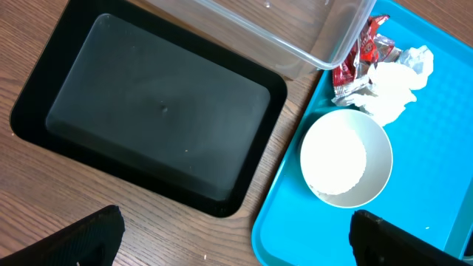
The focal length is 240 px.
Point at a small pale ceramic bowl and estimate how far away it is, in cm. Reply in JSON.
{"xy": [344, 121], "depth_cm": 32.3}
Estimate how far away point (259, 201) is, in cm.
32.6
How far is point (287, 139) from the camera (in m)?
0.333
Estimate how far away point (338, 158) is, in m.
0.329
